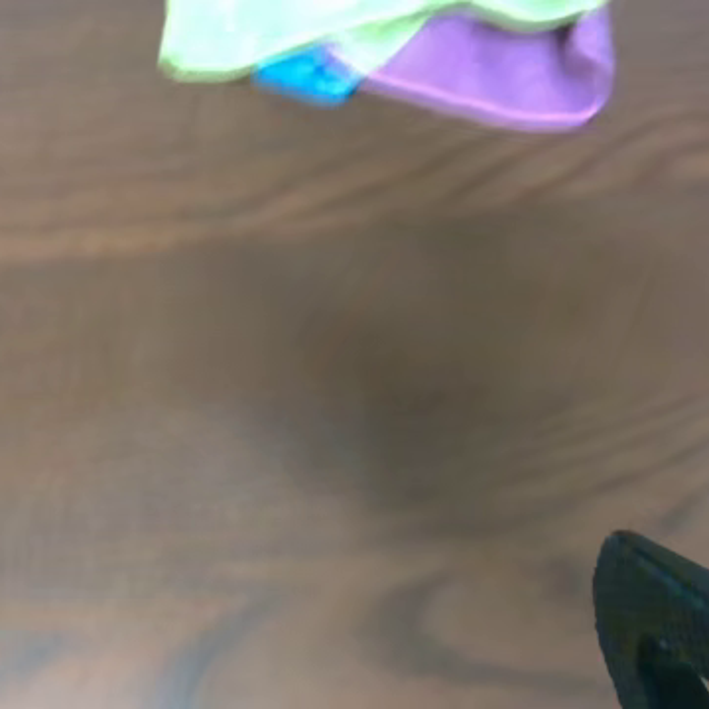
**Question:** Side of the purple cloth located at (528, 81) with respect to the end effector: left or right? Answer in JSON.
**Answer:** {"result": "right"}

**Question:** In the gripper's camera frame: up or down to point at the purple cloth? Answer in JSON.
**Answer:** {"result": "up"}

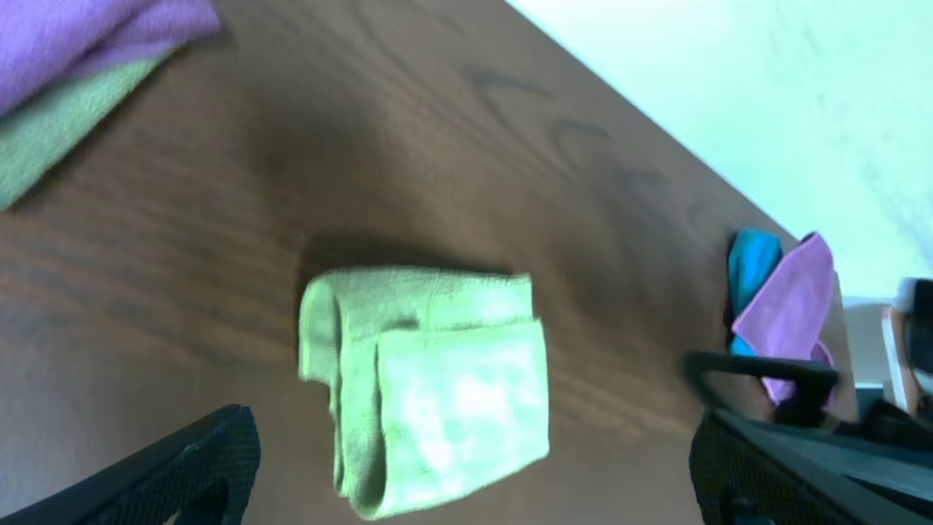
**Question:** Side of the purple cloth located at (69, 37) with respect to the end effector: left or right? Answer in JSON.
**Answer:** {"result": "left"}

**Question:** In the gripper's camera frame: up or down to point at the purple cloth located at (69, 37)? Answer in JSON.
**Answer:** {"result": "up"}

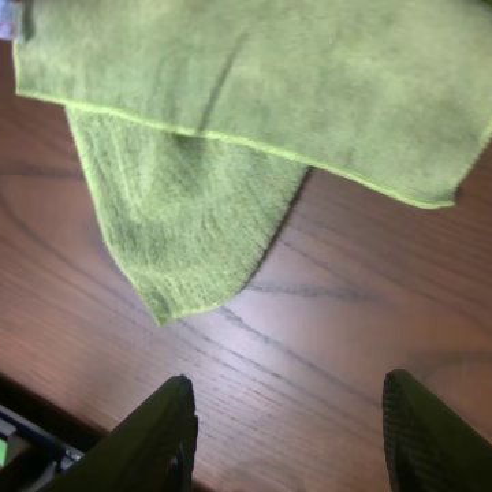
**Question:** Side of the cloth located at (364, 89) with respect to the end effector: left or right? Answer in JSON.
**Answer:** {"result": "right"}

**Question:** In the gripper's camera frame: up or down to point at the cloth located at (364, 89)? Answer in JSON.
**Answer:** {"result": "up"}

